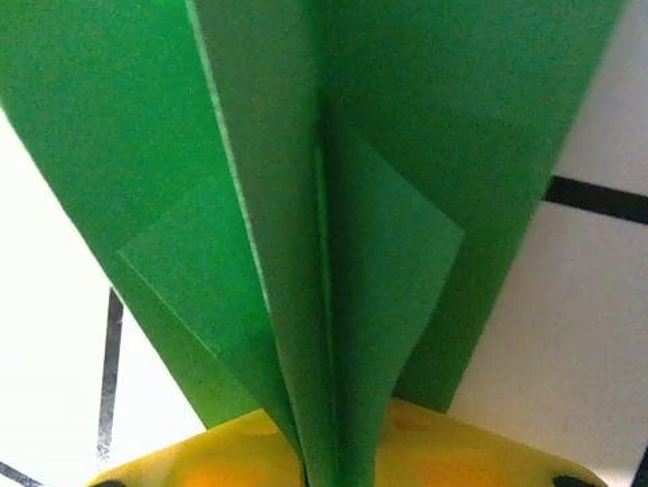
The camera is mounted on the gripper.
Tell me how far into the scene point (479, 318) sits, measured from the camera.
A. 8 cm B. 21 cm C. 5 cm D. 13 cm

A.

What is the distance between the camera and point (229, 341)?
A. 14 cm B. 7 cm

B.

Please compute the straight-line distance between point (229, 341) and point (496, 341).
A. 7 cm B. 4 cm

B.

